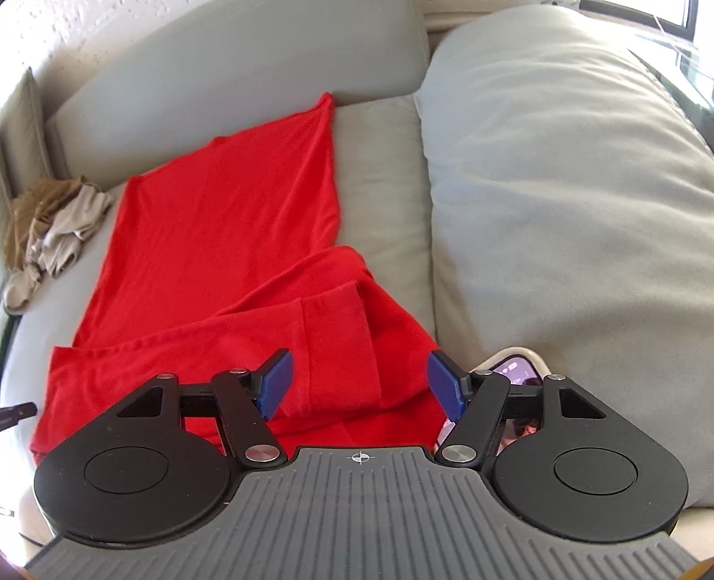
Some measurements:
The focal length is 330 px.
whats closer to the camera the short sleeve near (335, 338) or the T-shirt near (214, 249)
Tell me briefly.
Pretty sure it's the short sleeve.

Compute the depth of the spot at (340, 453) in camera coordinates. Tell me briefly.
2.4 inches, roughly.

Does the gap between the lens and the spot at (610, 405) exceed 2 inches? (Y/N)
Y

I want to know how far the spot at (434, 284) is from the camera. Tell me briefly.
I'd say 10.3 inches.

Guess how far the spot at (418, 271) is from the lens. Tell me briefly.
10.7 inches or so.

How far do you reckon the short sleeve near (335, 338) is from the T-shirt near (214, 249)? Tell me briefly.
roughly 7.7 inches

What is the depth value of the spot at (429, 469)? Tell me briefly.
The camera is 2.2 inches from the spot at (429, 469).

